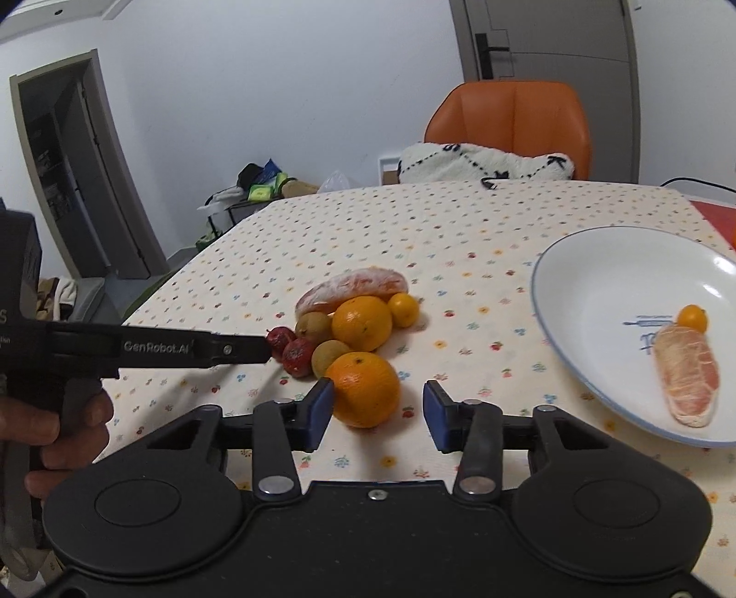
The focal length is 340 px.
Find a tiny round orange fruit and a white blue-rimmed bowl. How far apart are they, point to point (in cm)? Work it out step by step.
Tiny round orange fruit: at (405, 308), depth: about 23.4 cm
White blue-rimmed bowl: at (604, 287), depth: about 21.8 cm
Offset across the image: about 15.2 cm
Depth offset = 23.4 - 21.8 = 1.6 cm
Total distance = sqrt(offset across the image^2 + depth offset^2) = sqrt(15.2^2 + 1.6^2) = 15.3 cm
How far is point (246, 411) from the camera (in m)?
0.205
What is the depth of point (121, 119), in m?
1.782
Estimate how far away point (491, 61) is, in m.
1.236
